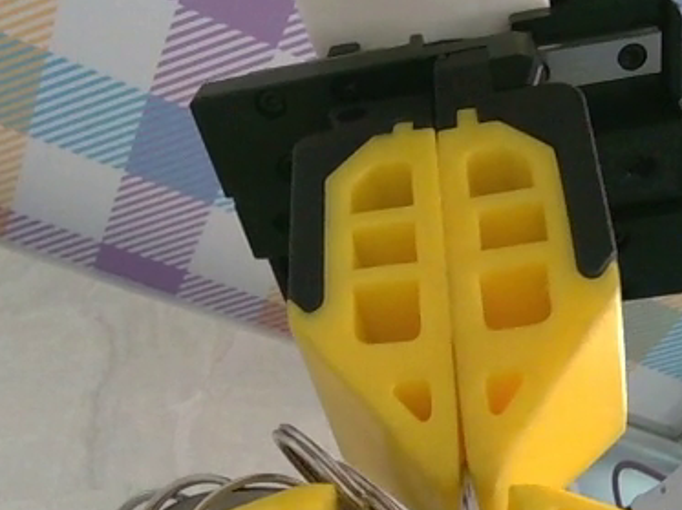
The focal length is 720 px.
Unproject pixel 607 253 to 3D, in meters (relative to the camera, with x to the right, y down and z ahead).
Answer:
(0.039, 0.000, 0.101)

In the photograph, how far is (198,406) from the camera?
2.038 ft

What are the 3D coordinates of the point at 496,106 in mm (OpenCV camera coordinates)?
(27, -26, 123)

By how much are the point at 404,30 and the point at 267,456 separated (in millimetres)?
510

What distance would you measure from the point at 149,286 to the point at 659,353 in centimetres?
58.3

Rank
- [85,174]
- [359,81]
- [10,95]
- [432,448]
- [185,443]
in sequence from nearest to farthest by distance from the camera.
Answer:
1. [432,448]
2. [359,81]
3. [185,443]
4. [10,95]
5. [85,174]

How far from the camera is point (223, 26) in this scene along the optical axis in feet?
2.040

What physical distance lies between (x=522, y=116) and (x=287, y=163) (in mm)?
54

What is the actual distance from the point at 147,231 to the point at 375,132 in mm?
646

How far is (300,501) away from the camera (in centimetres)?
8.5

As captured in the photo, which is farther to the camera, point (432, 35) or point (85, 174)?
point (85, 174)

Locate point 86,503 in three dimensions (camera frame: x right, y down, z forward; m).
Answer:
(-0.175, 0.173, 0.518)

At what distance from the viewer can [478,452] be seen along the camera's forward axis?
0.299 feet

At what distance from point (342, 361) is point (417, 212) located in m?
0.027

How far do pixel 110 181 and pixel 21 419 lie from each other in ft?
0.823

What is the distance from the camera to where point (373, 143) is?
12.5 cm

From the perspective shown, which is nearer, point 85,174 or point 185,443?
point 185,443

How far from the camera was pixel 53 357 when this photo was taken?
603mm

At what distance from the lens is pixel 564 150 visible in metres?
0.113

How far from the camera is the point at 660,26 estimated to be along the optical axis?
0.462 feet

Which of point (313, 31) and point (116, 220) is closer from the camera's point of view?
point (313, 31)

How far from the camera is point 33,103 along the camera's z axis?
2.194 ft

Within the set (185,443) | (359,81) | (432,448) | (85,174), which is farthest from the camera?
(85,174)
